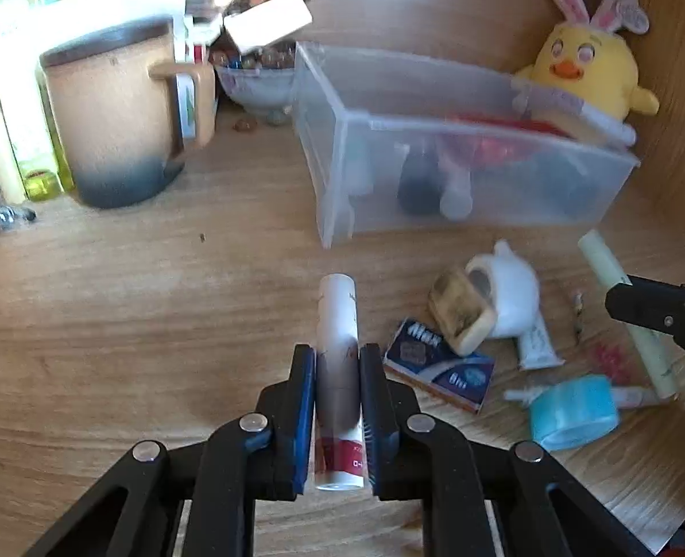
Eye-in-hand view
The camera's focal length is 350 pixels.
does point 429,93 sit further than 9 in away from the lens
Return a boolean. true
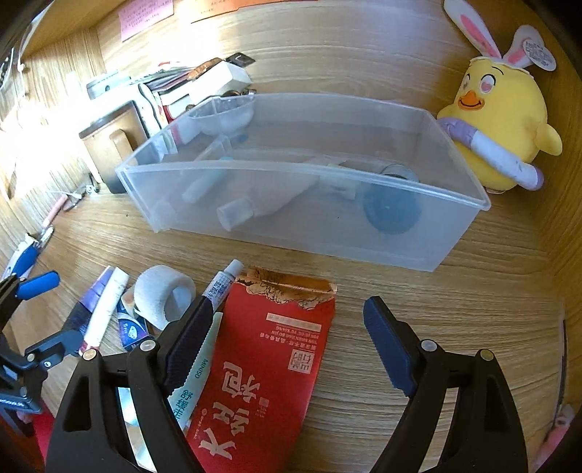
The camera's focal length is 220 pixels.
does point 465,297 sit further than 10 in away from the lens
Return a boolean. false
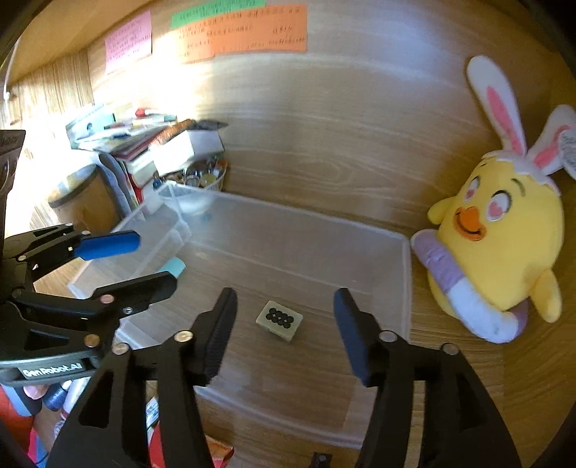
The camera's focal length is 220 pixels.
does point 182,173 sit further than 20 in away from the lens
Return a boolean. false
